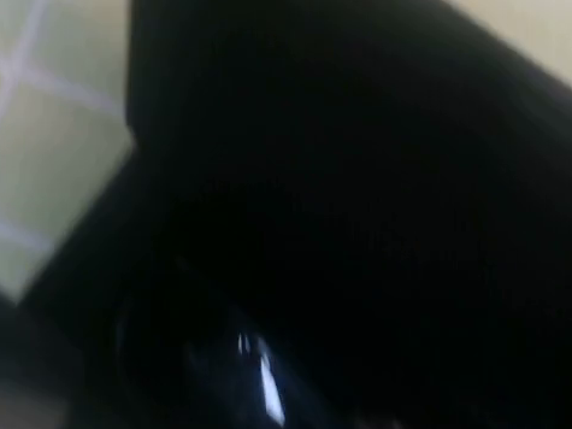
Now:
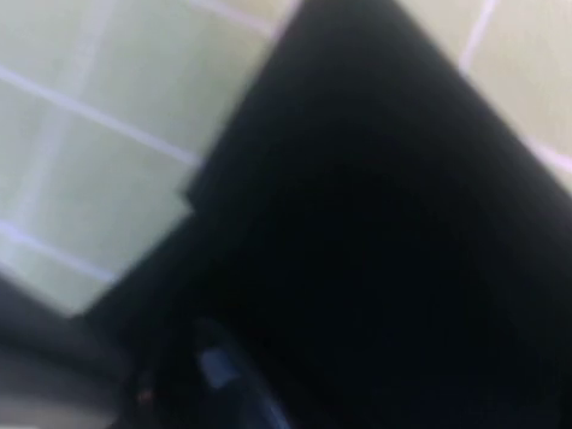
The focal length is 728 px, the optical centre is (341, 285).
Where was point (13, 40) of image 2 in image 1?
out of view
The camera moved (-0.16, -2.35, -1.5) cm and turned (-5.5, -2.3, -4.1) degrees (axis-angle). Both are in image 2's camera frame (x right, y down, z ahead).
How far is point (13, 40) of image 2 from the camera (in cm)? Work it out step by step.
Same point in image 1: out of view, so can't triangulate
Depth by eye ≈ 22.4 cm
